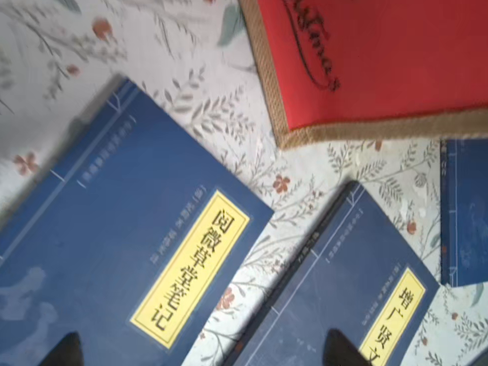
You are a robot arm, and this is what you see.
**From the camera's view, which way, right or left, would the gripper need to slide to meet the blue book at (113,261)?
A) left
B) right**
A

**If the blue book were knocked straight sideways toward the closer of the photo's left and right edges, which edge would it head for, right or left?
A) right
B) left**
B

